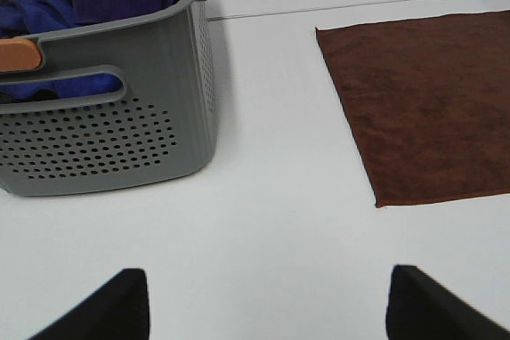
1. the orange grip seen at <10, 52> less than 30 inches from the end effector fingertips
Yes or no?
Yes.
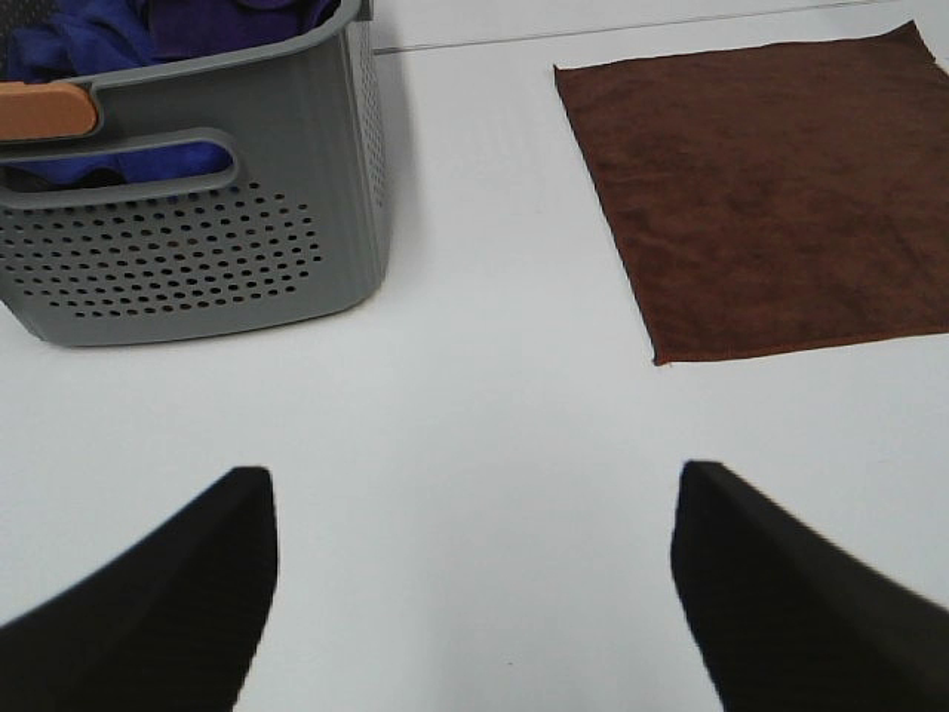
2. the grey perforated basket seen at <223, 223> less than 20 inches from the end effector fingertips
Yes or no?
Yes.
